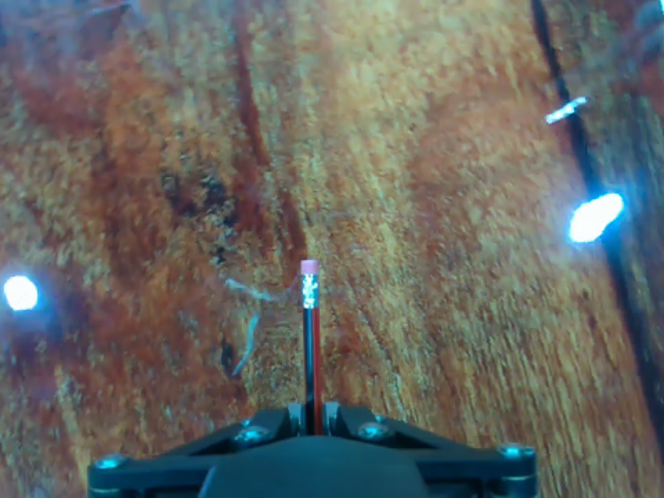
What's the z-distance of pixel (108, 100) from the camera (mm)? Return JSON.
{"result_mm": 325}
I need the actual distance from pixel (440, 227) to pixel (108, 100), not the on-screen one. (in mm) Return JSON.
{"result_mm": 186}
please estimate depth for pixel (18, 444)
(in mm) Return JSON.
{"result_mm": 333}
Can you tell how far pixel (508, 378) is from the camera (mm)? Return JSON.
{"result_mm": 333}
Could you tell me how far apart pixel (18, 444) and pixel (100, 310) really are (mm)? Return JSON.
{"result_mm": 84}
How far off is pixel (508, 378) from pixel (51, 36) (mm)? Return JSON.
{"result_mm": 298}
At what distance from the camera does pixel (440, 227) appear (mm)? Return JSON.
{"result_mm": 330}
